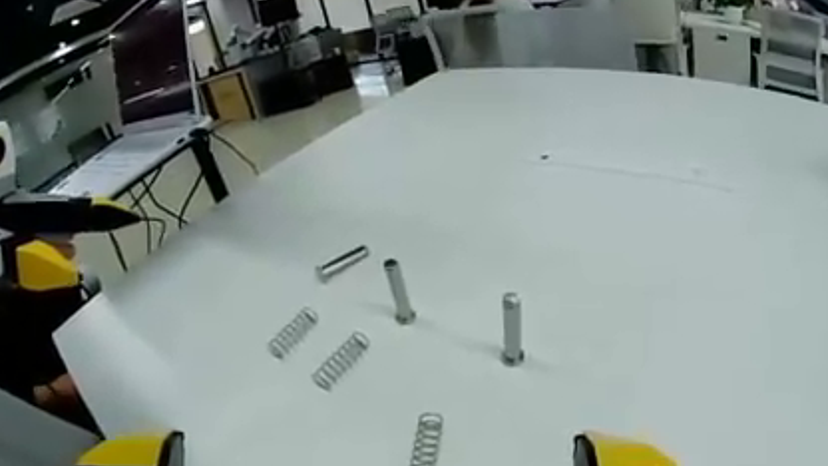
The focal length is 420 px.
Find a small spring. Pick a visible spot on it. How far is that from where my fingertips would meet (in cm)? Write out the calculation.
Where the fingertips would meet: pixel (383, 450), depth ≈ 12.5 cm
Small spring: pixel (289, 337), depth ≈ 36.7 cm
Ahead = object depth − fingertip depth = 36.7 − 12.5 = 24.2 cm
Right of the fingertips ≈ -7.7 cm
Down from the fingertips ≈ 0.9 cm
Straight-line distance = √(ahead² + right² + down²) = √(24.2² + (-7.7)² + 0.9²) = 25.4 cm
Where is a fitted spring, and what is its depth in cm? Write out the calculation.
Position in the image: (339, 363)
Edges: (317, 385), (365, 337)
Size in pixels = √((365 − 317)² + (385 − 337)²) = 68 px
Actual size ≈ 5.6 cm
Distance = focal length × actual size / size in pixels = 420 × 5.6 / 68 = 34.6 cm
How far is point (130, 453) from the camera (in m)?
0.09
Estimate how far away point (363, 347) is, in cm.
33.7
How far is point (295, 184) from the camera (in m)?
0.68
